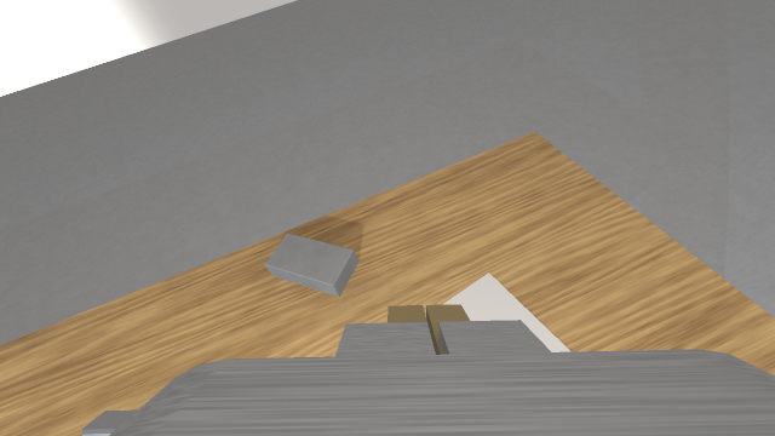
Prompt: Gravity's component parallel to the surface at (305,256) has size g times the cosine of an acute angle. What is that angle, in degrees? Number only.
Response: 90

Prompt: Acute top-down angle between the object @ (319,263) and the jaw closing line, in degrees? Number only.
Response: 24

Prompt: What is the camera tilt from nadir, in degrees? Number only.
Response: 43

